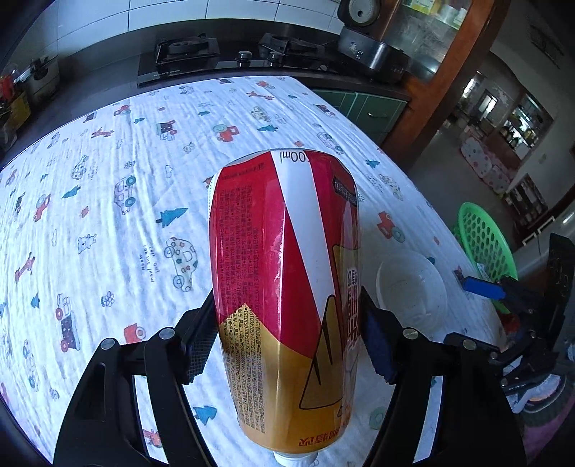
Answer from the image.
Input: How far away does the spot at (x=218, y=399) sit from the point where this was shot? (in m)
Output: 0.120 meters
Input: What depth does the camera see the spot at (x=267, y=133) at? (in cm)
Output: 28.8 centimeters
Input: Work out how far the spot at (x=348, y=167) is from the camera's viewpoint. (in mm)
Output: 288 millimeters
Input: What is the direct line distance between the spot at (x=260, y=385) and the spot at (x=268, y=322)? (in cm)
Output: 2.8 centimeters
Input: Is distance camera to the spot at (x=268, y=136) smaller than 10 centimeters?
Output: no
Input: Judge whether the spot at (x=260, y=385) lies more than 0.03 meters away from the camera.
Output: yes
